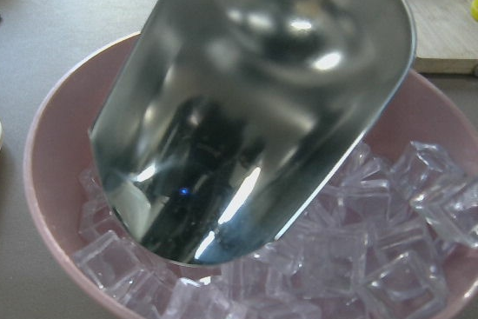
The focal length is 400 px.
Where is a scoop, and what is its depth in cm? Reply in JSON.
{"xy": [245, 95], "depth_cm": 16.8}
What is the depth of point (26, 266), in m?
0.240
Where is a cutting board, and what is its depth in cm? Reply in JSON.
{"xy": [446, 23], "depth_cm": 40.7}
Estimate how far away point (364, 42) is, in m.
0.160
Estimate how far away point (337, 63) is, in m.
0.162
